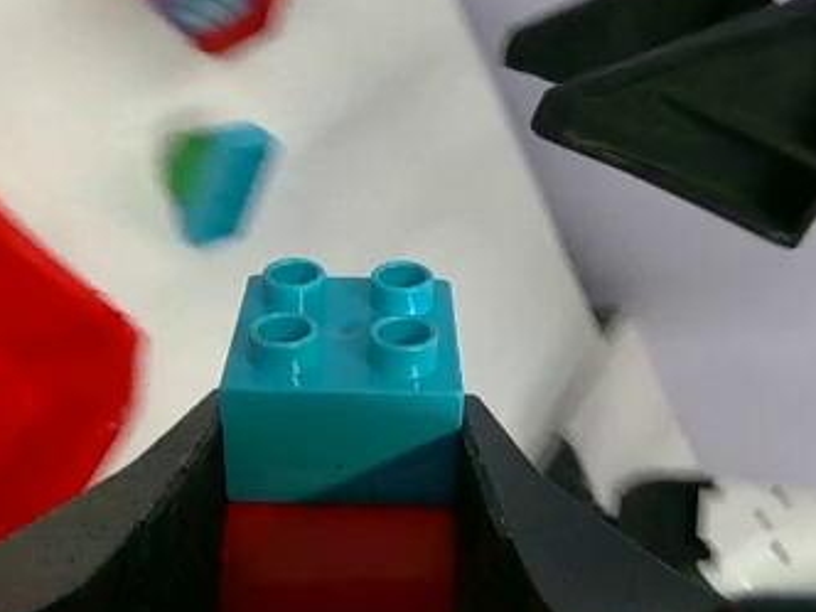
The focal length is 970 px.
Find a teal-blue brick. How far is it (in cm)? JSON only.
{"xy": [345, 367], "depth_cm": 12.6}
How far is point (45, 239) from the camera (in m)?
0.452
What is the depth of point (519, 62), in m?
0.321
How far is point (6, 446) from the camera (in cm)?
41.2
